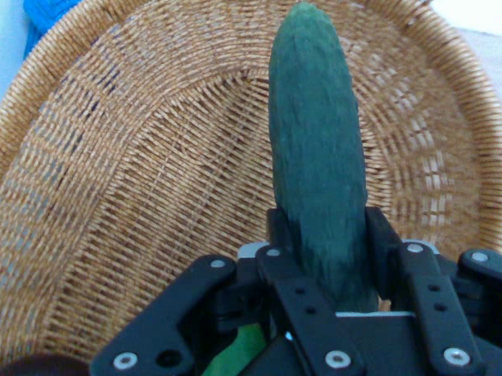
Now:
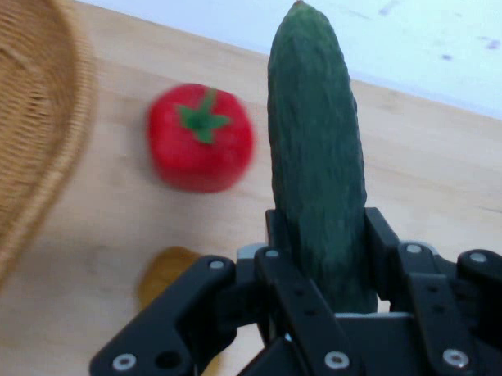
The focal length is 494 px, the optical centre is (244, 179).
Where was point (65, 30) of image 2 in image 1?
[454, 74]
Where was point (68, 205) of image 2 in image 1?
hidden
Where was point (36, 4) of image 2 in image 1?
[385, 39]
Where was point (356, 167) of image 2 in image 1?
moved
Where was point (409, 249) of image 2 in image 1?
on the gripper
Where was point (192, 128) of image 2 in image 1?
out of view
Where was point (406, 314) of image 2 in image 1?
on the gripper
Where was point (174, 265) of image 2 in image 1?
out of view
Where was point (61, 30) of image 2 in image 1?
[435, 72]
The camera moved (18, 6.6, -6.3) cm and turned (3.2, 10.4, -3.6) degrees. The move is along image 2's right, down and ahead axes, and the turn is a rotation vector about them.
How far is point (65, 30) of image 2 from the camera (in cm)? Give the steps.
Same point in image 1: (454, 74)
Lens distortion: small
Without the rotation = (454, 74) rotated by (-3.2, -10.4, 3.6) degrees = (358, 117)
Shift in x = 358 - 65 = 293 px
Pixels from centre = 358 - 244 = 114 px
Depth = (focal length * move right - pixels from centre * move ahead) / shift = (494 * 18 - 114 * (-6.3)) / 293 = (8892 - (-718.2)) / 293 = 9610.2 / 293 = 32.8 cm
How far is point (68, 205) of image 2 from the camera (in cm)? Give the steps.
Same point in image 1: hidden, so can't triangulate
Estimated depth ~ 36.5 cm
